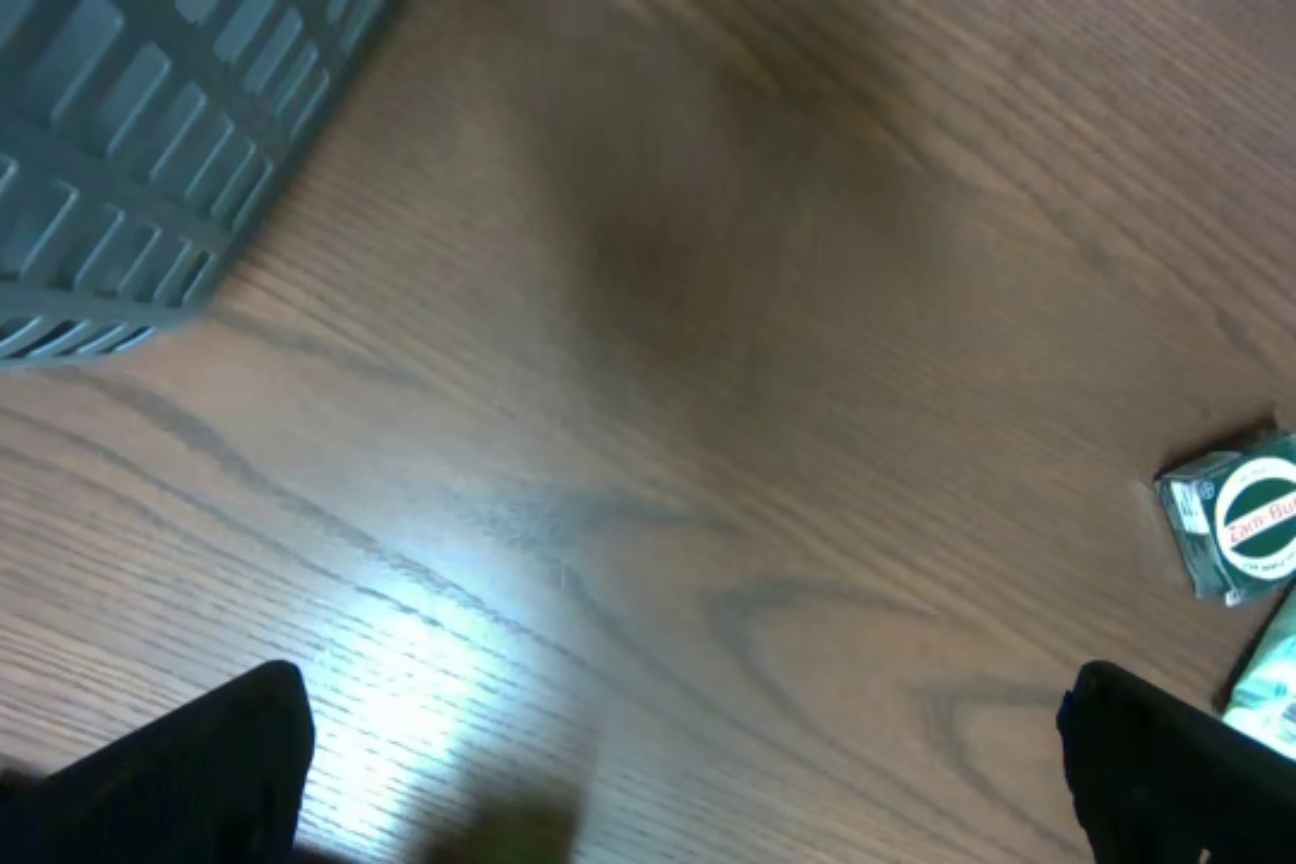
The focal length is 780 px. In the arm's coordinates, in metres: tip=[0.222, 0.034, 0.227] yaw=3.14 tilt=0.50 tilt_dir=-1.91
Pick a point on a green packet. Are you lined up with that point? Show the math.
Green packet: pixel (1242, 500)
Where the gripper would land: (578, 518)
Gap right in the picture: about 0.298 m
Gap up in the picture: about 0.008 m
Picture right, in the arm's axes = (cos(yaw), sin(yaw)) = (cos(3.14), sin(3.14)) = (-1.000, 0.002)
Picture up, in the arm's axes = (-sin(yaw), cos(yaw)) = (-0.002, -1.000)
Move = gap right * picture right + gap up * picture up = 0.298 * (-1.000, 0.002) + 0.008 * (-0.002, -1.000) = (-0.298, -0.007) m
New position = tip + move = (0.222, 0.034) + (-0.298, -0.007) = (-0.076, 0.027) m
Length of the move = sqrt((-0.298)^2 + (-0.007)^2) = 0.298 m
Lined up (within 0.02 m)? 0.298 >= 0.02, so no
